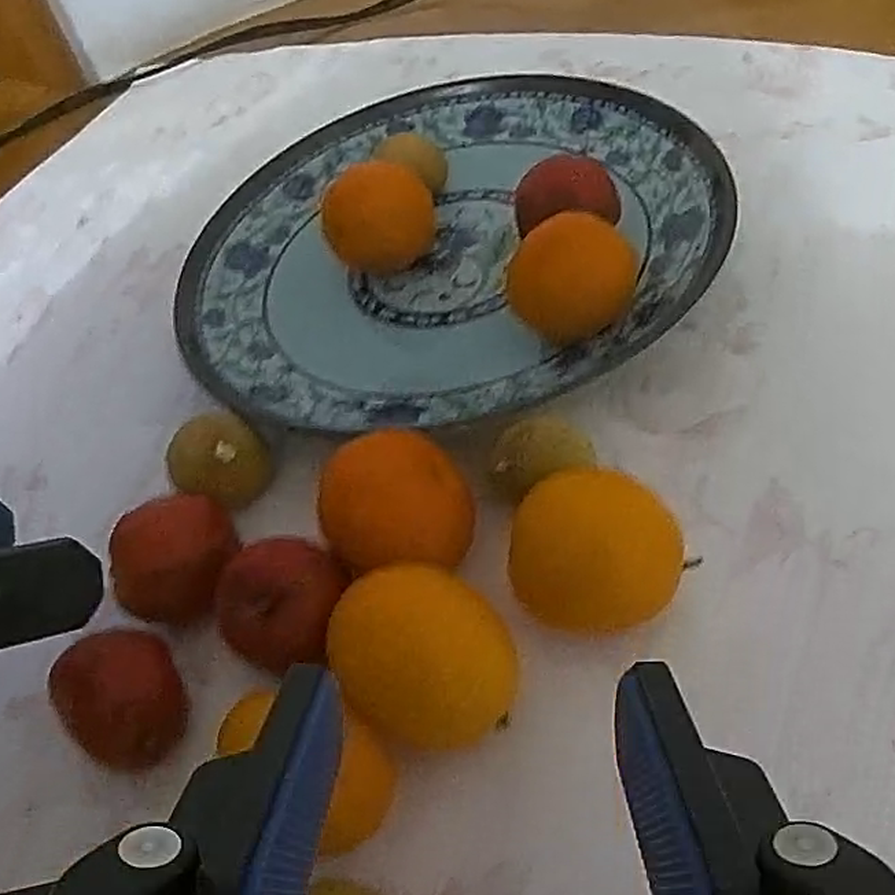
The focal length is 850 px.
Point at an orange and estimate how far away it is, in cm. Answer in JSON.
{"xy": [394, 497], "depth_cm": 17.6}
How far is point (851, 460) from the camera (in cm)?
18.9
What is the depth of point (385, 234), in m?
0.239
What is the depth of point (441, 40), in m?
0.389
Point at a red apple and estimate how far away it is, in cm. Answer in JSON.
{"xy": [279, 590], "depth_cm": 17.1}
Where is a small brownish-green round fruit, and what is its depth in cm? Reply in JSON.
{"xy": [218, 455], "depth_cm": 20.7}
